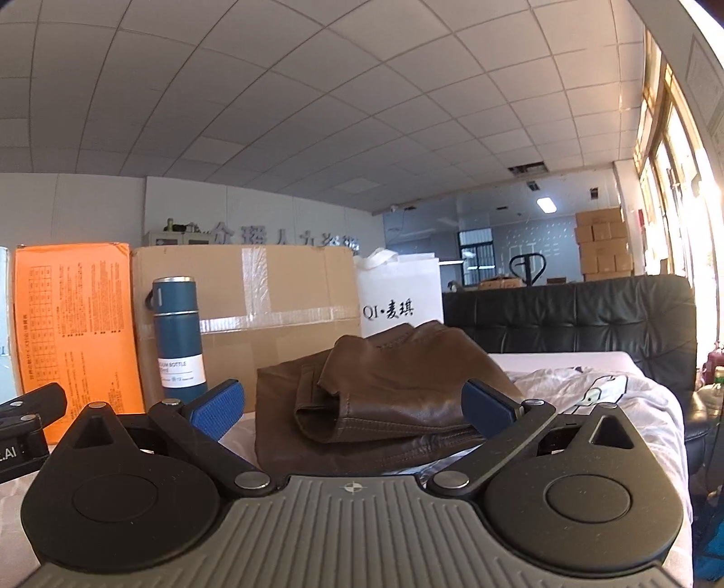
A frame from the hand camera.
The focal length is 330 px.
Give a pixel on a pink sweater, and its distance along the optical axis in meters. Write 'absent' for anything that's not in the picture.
absent
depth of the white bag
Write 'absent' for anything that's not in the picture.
0.7 m
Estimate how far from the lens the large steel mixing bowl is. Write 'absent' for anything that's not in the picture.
absent
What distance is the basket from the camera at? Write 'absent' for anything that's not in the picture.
absent
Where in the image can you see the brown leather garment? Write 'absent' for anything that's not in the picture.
<385, 397>
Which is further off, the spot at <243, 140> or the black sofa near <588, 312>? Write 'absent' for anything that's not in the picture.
The spot at <243, 140>
